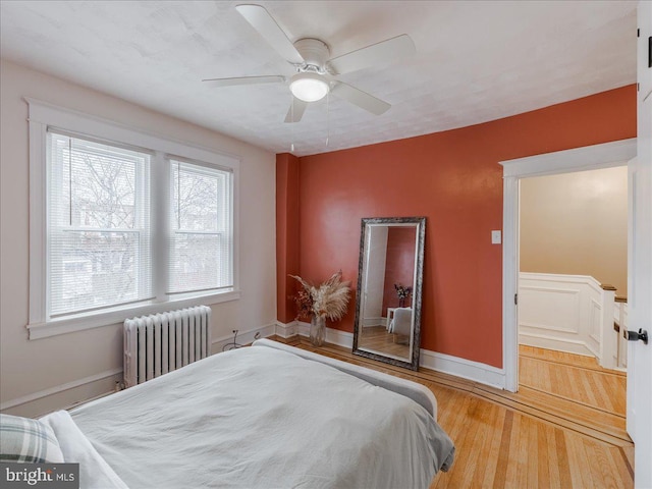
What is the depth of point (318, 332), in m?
3.893
